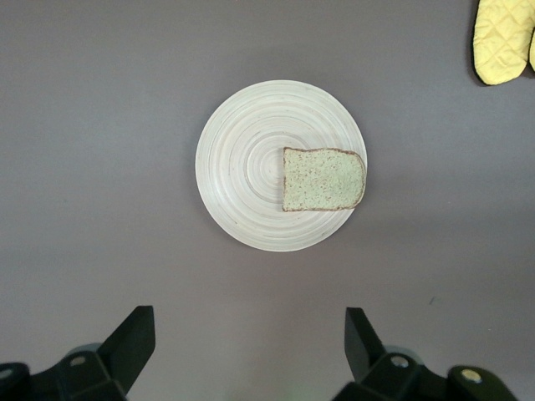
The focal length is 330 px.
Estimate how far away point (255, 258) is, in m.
0.640
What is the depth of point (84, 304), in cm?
64.9
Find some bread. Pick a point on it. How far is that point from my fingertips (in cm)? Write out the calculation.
Where the fingertips would meet: pixel (249, 326), depth ≈ 16.4 cm
Bread: pixel (323, 179), depth ≈ 57.0 cm
Forward = object depth − fingertip depth = 57.0 − 16.4 = 40.6 cm
Right of the fingertips ≈ 10.5 cm
Down from the fingertips ≈ -10.6 cm
Distance = √(forward² + right² + down²) = √(40.6² + 10.5² + (-10.6)²) = 43.3 cm
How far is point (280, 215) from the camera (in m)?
0.608
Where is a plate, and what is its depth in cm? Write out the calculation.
Pixel: (270, 116)
Edge pixels: (253, 247), (304, 83)
Size in the image = √((304 − 253)² + (247 − 83)²) = 172 px
True size ≈ 30.4 cm
Depth = focal length × true size / size in the image = 330 × 30.4 / 172 = 58.3 cm
